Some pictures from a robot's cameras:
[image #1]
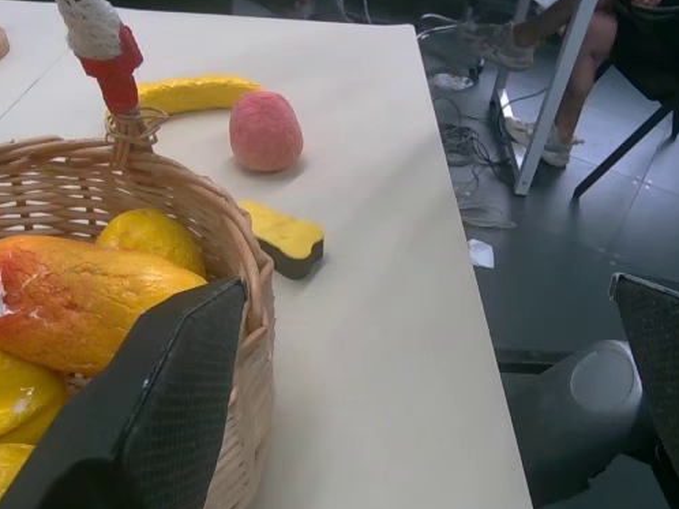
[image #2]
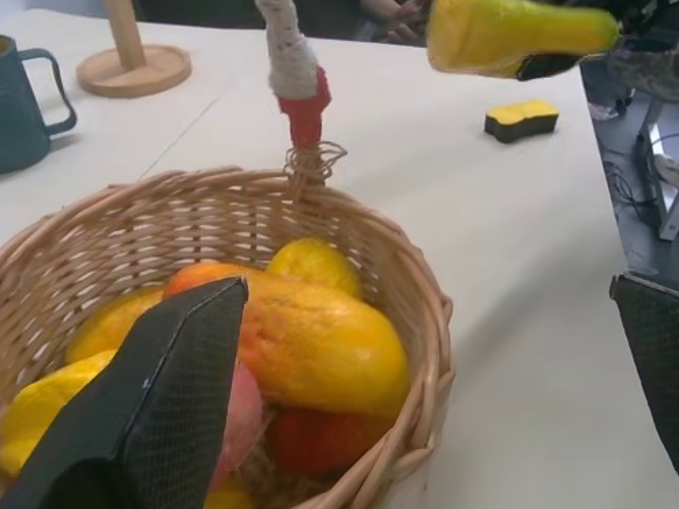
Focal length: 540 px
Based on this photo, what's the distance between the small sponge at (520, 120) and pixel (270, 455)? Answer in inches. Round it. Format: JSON {"result_in": 16}
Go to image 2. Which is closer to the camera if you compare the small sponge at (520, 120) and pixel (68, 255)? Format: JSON {"result": "pixel (68, 255)"}
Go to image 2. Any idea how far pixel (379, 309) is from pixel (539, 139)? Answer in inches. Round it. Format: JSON {"result_in": 14}
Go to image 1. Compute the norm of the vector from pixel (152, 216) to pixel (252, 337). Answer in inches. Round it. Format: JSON {"result_in": 4}
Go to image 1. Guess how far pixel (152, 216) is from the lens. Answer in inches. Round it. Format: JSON {"result_in": 11}
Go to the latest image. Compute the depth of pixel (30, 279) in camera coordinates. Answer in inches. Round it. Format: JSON {"result_in": 10}
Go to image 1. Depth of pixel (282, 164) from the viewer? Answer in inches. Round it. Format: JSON {"result_in": 17}
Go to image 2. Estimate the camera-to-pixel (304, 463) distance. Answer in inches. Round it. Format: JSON {"result_in": 9}
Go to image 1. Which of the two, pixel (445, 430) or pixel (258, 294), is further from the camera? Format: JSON {"result": "pixel (445, 430)"}
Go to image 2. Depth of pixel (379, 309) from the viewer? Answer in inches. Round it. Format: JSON {"result_in": 10}
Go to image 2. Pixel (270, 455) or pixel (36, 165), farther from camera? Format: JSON {"result": "pixel (36, 165)"}
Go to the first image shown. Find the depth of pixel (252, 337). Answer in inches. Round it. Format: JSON {"result_in": 8}
